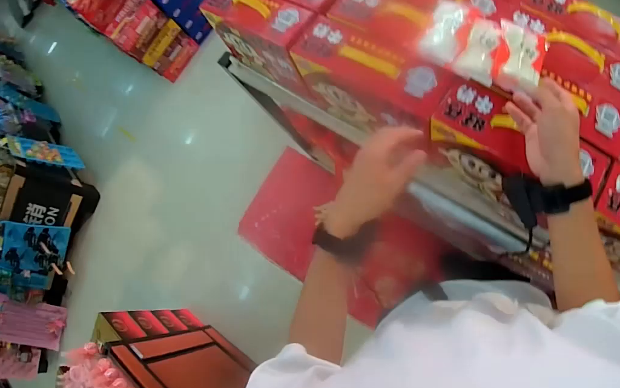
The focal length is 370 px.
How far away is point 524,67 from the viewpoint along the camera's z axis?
441mm

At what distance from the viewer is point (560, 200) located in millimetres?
342

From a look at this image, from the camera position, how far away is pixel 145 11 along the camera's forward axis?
161.1 cm

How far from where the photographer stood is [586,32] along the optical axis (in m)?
0.455

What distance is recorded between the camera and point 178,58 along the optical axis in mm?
1992

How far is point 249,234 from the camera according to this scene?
1769 millimetres

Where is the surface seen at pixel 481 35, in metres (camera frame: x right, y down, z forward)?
(0.245, -0.240, 0.476)

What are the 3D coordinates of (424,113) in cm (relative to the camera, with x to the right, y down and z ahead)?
(16.7, -11.9, 52.2)

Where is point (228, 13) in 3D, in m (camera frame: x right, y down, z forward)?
(-0.180, -0.347, 0.672)

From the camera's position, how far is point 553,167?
0.349 m

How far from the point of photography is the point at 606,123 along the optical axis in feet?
1.379

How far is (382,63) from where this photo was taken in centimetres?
55.3
